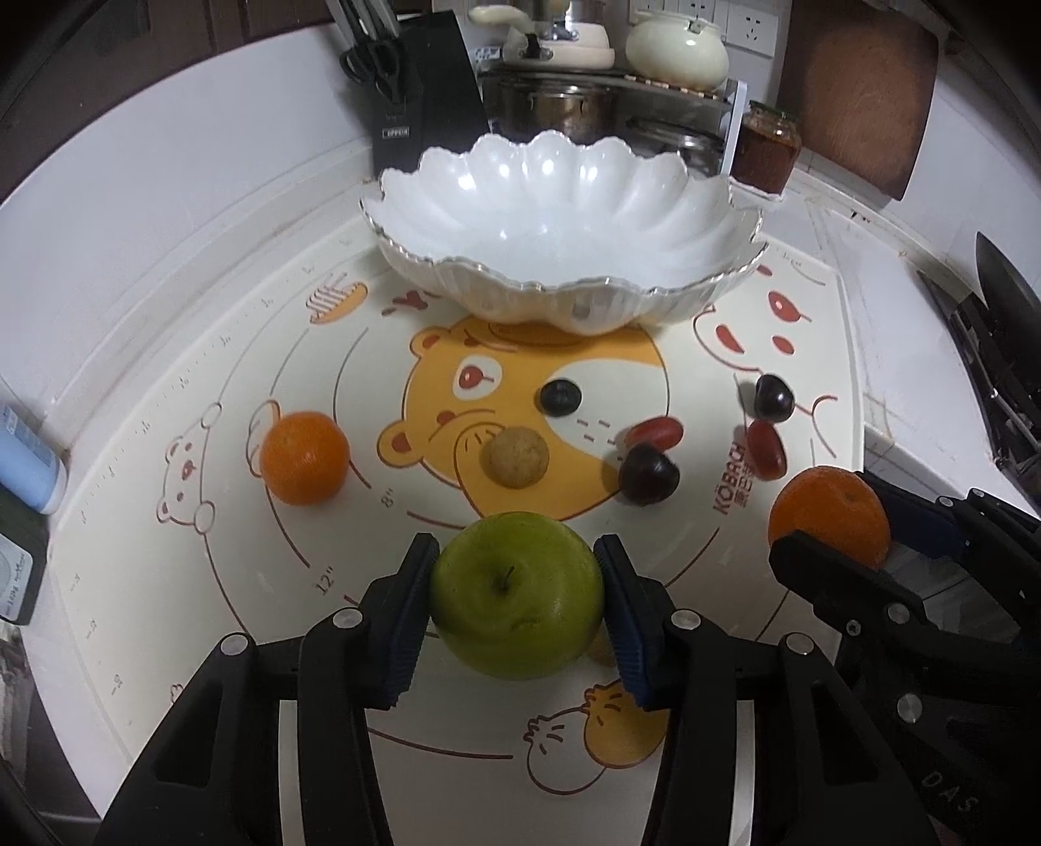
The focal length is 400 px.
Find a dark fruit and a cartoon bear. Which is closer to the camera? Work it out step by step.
Dark fruit: at (648, 477), depth ≈ 16.5 cm
Cartoon bear: at (479, 374), depth ≈ 22.4 cm
Comparison: 16.5 < 22.4
Closer: dark fruit
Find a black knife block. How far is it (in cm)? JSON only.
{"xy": [442, 110], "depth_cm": 35.2}
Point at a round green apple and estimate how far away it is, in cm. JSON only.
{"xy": [514, 586], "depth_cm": 9.0}
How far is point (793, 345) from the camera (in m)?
0.241
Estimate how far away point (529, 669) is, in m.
0.087
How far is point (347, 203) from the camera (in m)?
0.384
